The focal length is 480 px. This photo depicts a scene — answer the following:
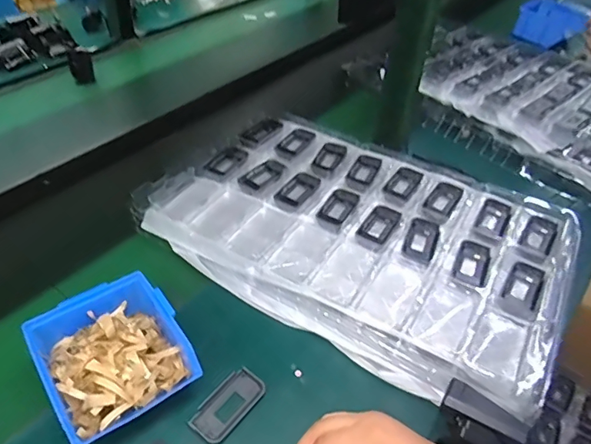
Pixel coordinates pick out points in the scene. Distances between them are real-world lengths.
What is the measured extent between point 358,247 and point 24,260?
20.43 inches

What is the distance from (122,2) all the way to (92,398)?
885mm

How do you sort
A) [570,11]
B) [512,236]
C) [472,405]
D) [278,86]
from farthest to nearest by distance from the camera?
[570,11] > [278,86] > [512,236] > [472,405]

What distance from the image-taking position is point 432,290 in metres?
0.535

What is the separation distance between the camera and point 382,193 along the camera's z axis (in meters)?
0.648

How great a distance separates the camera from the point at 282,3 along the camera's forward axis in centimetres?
136.9

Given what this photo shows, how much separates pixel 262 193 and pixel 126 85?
530 millimetres

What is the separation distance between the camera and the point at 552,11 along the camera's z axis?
3.771ft

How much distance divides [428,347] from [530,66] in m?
0.697

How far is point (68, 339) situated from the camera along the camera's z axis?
1.542 feet

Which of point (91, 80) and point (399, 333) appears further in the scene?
point (91, 80)

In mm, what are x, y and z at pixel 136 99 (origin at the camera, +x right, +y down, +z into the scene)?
(-339, -260, 1003)

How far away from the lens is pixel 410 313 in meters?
0.508

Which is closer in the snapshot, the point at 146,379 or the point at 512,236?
the point at 146,379

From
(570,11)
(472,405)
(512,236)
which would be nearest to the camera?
(472,405)

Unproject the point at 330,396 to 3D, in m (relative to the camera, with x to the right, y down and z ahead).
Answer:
(0.035, 0.176, 0.480)

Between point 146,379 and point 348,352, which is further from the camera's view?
point 348,352

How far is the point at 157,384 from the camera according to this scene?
0.439 m

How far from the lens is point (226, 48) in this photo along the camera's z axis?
1155 millimetres

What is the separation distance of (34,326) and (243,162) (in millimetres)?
352

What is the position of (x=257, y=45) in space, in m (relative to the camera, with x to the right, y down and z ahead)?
(-0.099, -0.454, 1.224)

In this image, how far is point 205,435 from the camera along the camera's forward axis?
0.436 m

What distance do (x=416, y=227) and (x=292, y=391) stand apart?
260 mm
